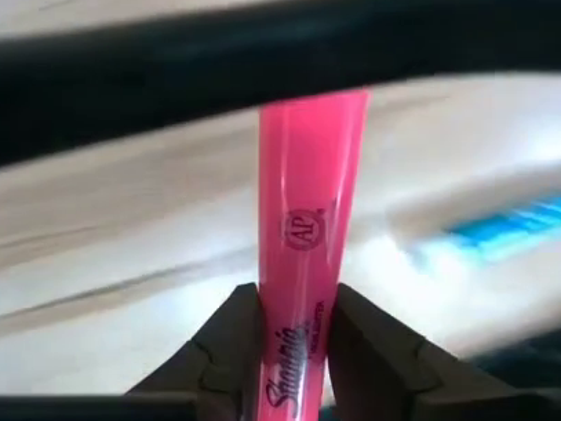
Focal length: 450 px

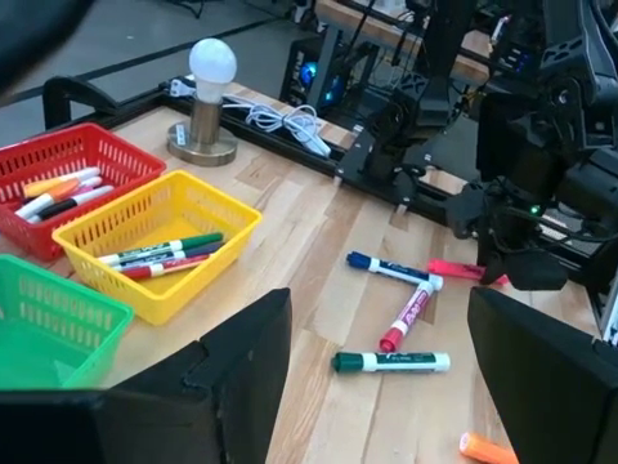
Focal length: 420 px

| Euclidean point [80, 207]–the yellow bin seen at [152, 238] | 8.3 cm |
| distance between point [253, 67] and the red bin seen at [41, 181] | 320.5 cm |
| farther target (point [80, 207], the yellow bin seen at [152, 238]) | The yellow bin seen at [152, 238] |
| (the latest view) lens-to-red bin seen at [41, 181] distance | 46.0 cm |
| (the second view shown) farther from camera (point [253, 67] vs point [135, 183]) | Point [253, 67] |
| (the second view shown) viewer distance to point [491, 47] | 199.6 cm |
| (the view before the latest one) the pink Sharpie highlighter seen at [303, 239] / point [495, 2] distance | 4.8 cm |
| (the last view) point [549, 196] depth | 42.8 cm |
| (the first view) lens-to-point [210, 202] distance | 15.4 cm |
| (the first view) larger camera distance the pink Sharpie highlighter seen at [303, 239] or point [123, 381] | Point [123, 381] |
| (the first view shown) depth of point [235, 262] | 17.4 cm |
